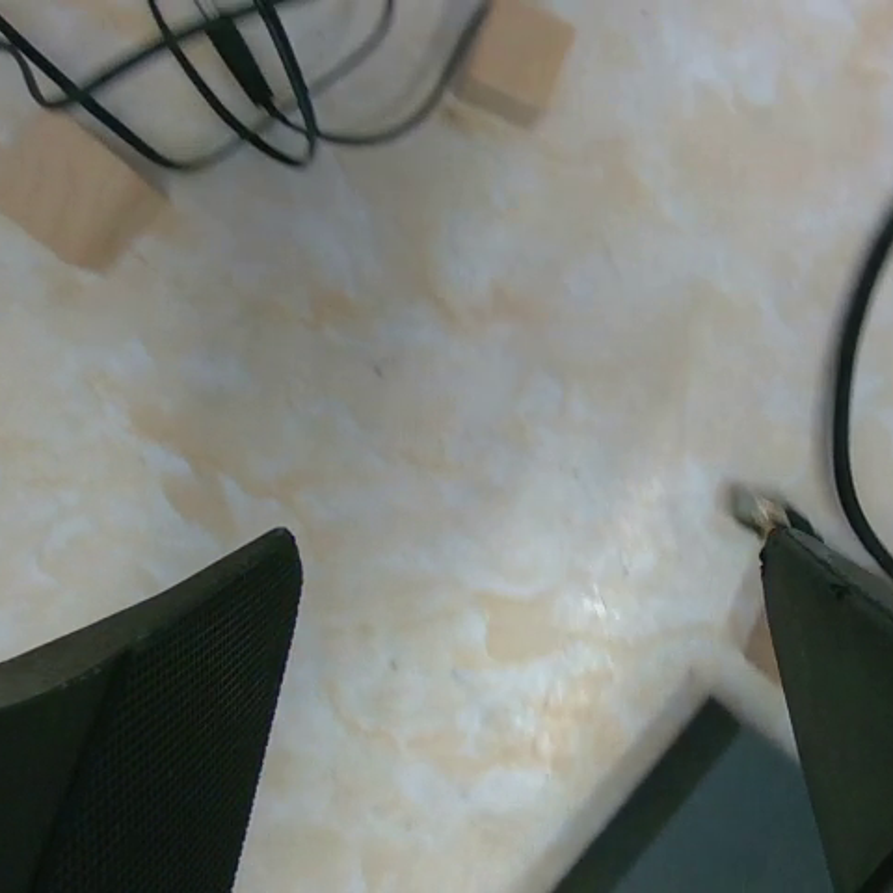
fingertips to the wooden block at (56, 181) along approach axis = 0.100 meters
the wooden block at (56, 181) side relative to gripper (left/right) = left
